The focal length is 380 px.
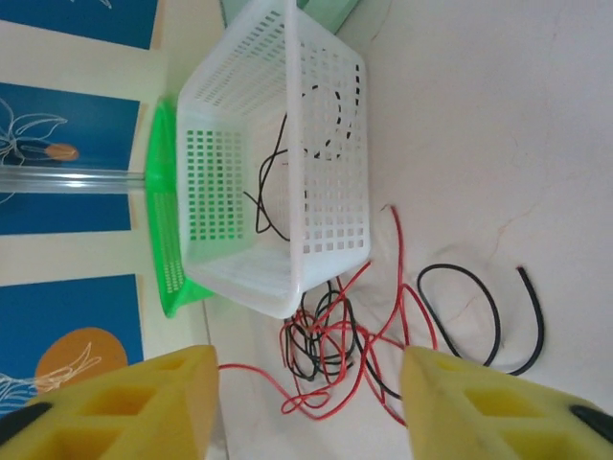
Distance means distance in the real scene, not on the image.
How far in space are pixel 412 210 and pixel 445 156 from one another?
0.051m

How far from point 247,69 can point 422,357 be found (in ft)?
1.310

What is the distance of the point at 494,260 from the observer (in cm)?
24.8

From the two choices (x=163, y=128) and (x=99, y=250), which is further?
(x=99, y=250)

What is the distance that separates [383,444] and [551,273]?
228mm

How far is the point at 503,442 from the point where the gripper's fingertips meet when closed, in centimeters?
4.7

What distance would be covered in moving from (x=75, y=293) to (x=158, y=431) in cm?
85.9

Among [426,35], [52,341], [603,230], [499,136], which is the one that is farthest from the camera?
[52,341]

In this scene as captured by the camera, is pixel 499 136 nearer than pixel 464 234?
Yes

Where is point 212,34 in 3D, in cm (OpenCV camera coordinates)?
(-15.2, -32.1, 61.6)

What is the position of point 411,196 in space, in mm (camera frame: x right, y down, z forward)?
(87, -27, 307)

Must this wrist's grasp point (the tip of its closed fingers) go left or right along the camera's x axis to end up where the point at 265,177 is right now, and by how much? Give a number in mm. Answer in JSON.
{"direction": "left", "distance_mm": 55}

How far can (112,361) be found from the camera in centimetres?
76.3

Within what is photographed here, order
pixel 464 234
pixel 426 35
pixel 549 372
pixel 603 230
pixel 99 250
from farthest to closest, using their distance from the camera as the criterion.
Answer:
pixel 99 250 > pixel 426 35 > pixel 464 234 > pixel 549 372 > pixel 603 230

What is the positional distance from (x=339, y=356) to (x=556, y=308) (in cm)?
23.1

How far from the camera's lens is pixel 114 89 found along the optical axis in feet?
2.206

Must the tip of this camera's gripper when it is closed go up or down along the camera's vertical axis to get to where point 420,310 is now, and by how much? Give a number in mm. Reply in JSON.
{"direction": "down", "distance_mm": 31}

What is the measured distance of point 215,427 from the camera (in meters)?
0.800

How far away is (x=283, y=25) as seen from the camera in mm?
325

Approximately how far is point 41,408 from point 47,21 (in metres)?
0.657

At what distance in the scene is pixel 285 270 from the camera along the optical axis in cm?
40.0

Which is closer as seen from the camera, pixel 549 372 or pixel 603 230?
pixel 603 230

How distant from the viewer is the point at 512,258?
0.237 m

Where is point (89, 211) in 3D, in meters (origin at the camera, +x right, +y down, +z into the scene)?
(-0.497, -0.043, 0.863)

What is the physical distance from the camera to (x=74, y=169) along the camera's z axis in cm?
84.8

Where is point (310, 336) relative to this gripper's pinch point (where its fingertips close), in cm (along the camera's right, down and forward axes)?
(0.6, 8.7, 33.2)

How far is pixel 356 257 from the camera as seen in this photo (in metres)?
0.330
